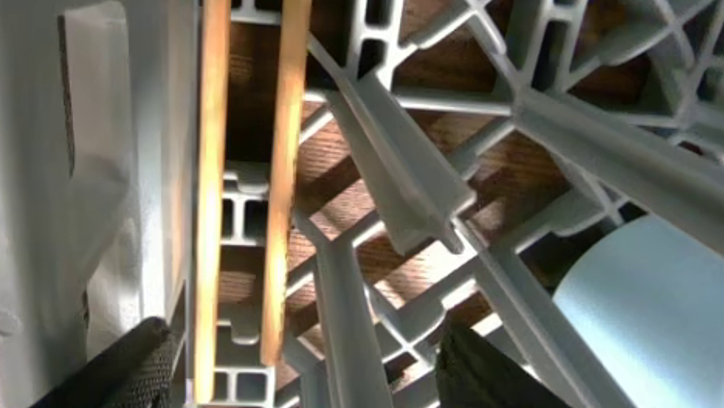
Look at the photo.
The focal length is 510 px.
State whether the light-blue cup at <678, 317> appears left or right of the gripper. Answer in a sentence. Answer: Measured against the claw, the light-blue cup at <678, 317> lies right.
